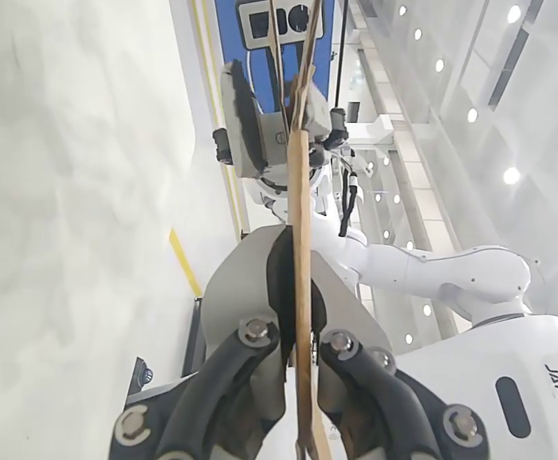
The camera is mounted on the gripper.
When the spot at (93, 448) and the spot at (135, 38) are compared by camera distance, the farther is the spot at (135, 38).
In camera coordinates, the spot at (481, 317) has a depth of 52.6 cm.
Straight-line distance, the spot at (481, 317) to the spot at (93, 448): 56.7 cm.
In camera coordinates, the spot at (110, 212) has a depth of 33.7 cm.
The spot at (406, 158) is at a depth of 631.1 cm.
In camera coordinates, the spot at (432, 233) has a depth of 537.5 cm.
